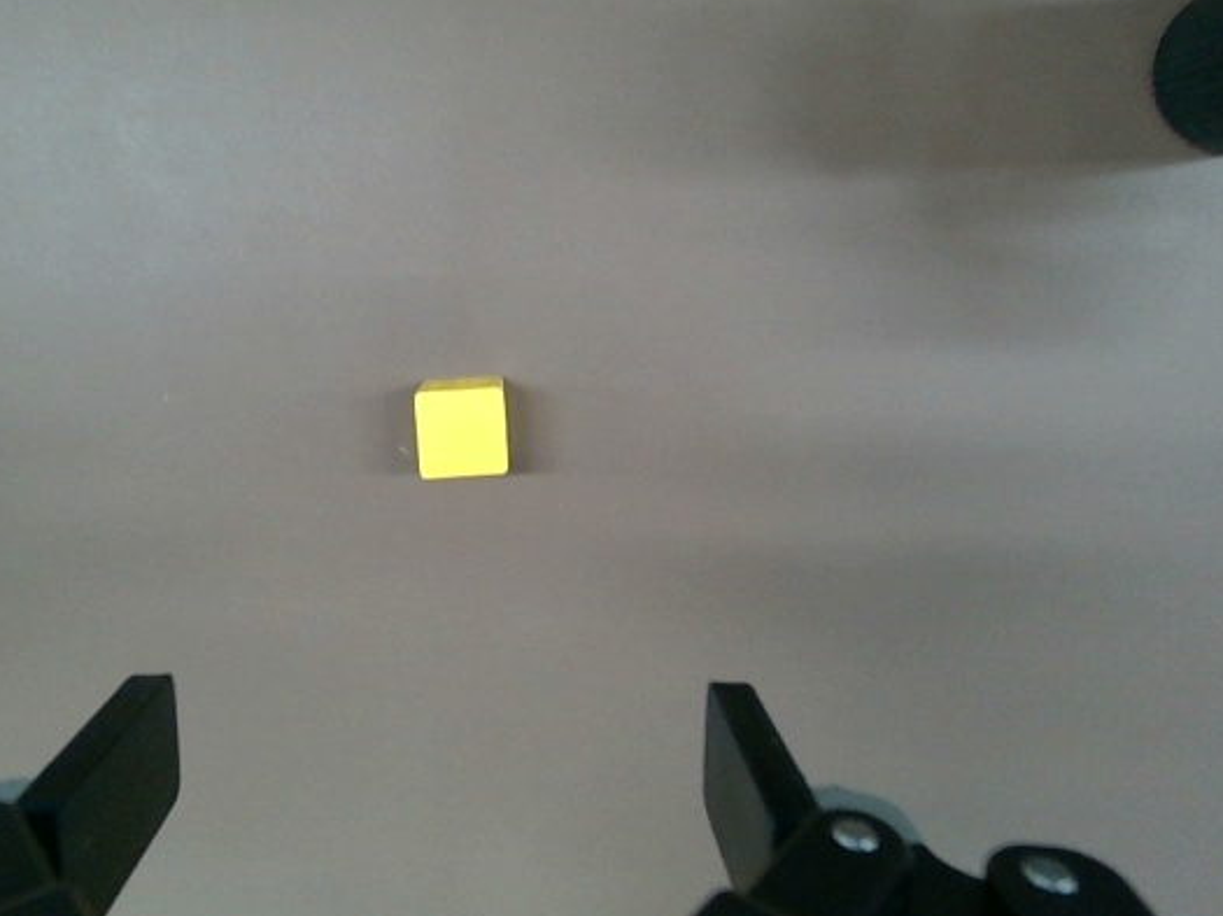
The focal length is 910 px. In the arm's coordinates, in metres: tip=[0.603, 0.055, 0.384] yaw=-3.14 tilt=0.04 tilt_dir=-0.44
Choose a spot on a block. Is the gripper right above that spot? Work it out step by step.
Block: pixel (460, 427)
Going straight down, the gripper lands at: (508, 425)
Error right in the picture ≈ -0.027 m
Error up in the picture ≈ -0.001 m
Picture right, in the arm's axes = (cos(yaw), sin(yaw)) = (cos(-3.14), sin(-3.14)) = (-1.000, -0.002)
Picture up, in the arm's axes = (-sin(yaw), cos(yaw)) = (0.002, -1.000)
Move = error right × picture right + error up × picture up = -0.027 × (-1.000, -0.002) + (-0.001) × (0.002, -1.000) = (0.027, 0.001) m
Target = tip + move = (0.603, 0.055) + (0.027, 0.001) = (0.630, 0.056) m
Distance to move = √(0.027² + 0.001²) = 0.027 m
Lined up (within 0.02 m)? 0.027 ≥ 0.02, so no
